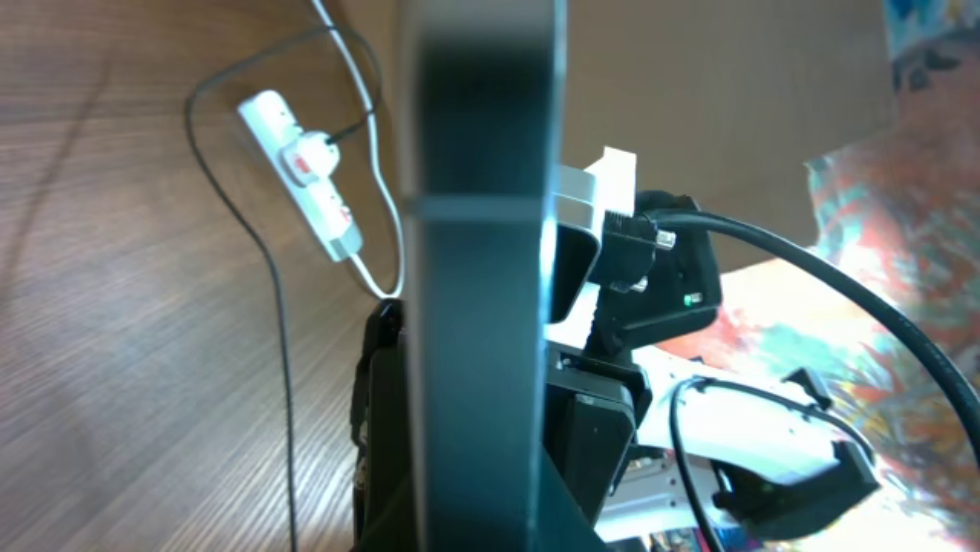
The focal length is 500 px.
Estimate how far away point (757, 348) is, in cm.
255.1
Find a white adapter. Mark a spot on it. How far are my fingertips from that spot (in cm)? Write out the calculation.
Where the fingertips would meet: pixel (485, 453), depth ≈ 9.5 cm
White adapter: pixel (303, 155), depth ≈ 53.4 cm
Forward = object depth - fingertip depth = 53.4 - 9.5 = 43.9 cm
Right of the fingertips ≈ -20.0 cm
Down from the fingertips ≈ -16.5 cm
Distance = √(forward² + right² + down²) = √(43.9² + (-20.0)² + (-16.5)²) = 51.0 cm
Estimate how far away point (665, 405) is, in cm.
30.1
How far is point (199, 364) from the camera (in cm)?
38.9
